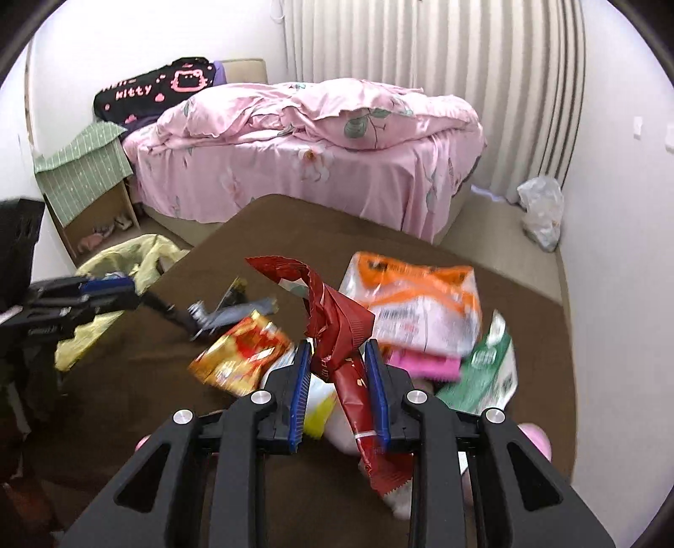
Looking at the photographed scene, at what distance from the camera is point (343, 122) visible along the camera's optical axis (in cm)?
35.4

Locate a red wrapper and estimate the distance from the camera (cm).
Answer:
[337,333], 10.9 cm

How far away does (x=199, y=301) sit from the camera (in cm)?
25.6

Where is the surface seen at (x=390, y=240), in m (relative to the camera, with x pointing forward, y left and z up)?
(0.359, -0.074, 0.061)

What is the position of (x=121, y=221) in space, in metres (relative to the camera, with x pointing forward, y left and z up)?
(1.382, 1.580, 0.457)

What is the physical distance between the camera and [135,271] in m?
0.360

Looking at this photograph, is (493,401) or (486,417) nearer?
(486,417)

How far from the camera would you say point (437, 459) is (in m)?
0.050

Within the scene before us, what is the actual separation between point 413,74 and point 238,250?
7.026 ft

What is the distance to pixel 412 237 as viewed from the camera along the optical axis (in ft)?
1.213

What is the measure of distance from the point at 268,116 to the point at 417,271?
56.6 cm

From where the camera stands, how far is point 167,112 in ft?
2.243

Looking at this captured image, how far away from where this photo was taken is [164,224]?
1249mm

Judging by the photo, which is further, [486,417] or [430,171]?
[430,171]

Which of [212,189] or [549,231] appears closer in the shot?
[212,189]

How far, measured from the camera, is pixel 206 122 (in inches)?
20.61

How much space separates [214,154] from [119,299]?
62.9 cm

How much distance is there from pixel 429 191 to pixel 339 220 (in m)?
0.221
